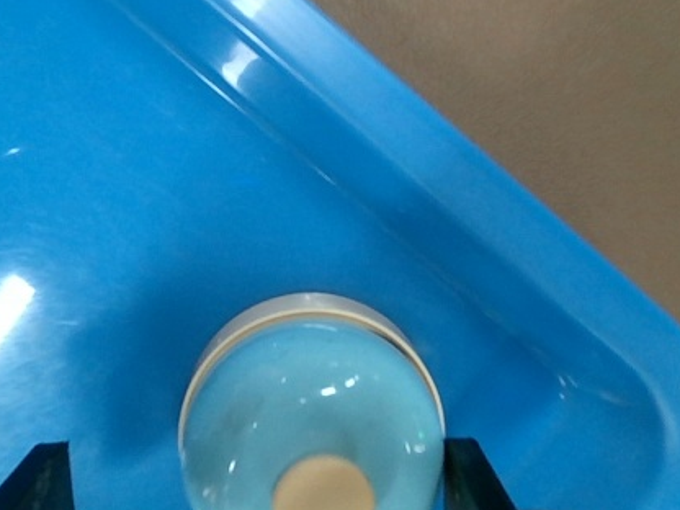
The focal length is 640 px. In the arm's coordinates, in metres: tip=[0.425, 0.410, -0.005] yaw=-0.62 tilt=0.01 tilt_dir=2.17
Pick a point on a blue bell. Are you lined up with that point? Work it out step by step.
Blue bell: pixel (313, 466)
Going straight down, the gripper lands at: (257, 451)
Offset right in the image ≈ 0.014 m
Offset up in the image ≈ 0.015 m, after correcting for the viewing angle (in raw pixels, the point is below the landing spot)
Image right, in the arm's axes = (cos(yaw), sin(yaw)) = (cos(-0.62), sin(-0.62)) = (0.814, -0.581)
Image up, in the arm's axes = (-sin(yaw), cos(yaw)) = (0.581, 0.814)
Move = offset right * image right + offset up * image up = 0.014 * (0.814, -0.581) + 0.015 * (0.581, 0.814) = (0.020, 0.004) m
Target = tip + move = (0.425, 0.410) + (0.020, 0.004) = (0.445, 0.414) m
Distance to move = sqrt(0.020^2 + 0.004^2) = 0.02040 m
Lined up (within 0.02 m)? 0.02040 >= 0.02, so no
